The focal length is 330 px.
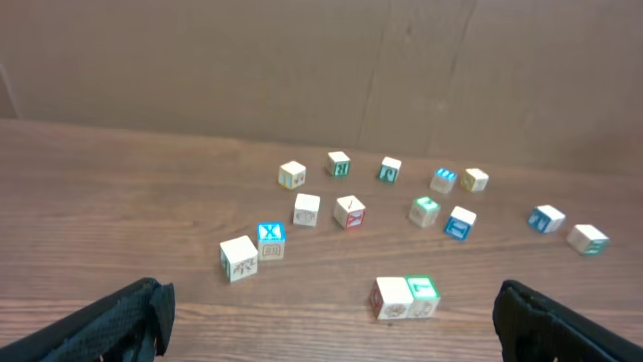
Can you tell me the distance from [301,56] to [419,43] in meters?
0.204

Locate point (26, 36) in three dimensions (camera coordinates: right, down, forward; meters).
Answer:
(-0.481, -0.237, 0.528)

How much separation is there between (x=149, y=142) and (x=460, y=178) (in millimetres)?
568

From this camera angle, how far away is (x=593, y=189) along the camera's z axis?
65.3 cm

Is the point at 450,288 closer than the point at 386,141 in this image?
Yes

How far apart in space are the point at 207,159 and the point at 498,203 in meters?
0.497

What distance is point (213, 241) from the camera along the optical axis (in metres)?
0.382

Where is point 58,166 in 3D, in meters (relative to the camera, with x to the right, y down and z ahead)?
(-0.381, -0.023, 0.468)

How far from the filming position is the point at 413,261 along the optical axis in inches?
15.80

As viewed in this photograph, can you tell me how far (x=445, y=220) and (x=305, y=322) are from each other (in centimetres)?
27.6

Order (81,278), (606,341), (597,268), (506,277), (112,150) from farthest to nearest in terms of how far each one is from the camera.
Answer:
(112,150) > (597,268) > (506,277) > (81,278) > (606,341)

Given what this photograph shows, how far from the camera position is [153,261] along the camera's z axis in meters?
0.345

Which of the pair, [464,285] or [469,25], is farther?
[469,25]

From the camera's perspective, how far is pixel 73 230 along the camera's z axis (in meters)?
0.365

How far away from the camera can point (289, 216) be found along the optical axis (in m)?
0.444

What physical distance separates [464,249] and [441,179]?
145 mm

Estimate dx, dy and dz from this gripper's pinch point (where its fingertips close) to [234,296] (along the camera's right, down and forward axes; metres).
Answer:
(-0.086, 0.079, 0.228)

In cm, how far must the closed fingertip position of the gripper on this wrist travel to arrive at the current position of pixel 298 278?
26.9

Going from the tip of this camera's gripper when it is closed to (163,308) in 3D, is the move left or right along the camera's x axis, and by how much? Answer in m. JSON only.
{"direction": "left", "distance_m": 0.046}

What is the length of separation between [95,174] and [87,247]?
0.521ft

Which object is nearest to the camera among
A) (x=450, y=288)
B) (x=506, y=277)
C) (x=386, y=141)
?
(x=450, y=288)

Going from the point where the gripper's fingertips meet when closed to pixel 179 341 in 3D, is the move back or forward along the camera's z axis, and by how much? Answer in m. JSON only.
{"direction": "forward", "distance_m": 0.181}

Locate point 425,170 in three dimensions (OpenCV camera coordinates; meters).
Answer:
(0.197, -0.022, 0.623)

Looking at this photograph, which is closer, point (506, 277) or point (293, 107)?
point (506, 277)

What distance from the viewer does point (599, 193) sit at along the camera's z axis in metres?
0.643

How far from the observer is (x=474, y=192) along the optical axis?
57.4cm

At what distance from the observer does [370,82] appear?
592mm
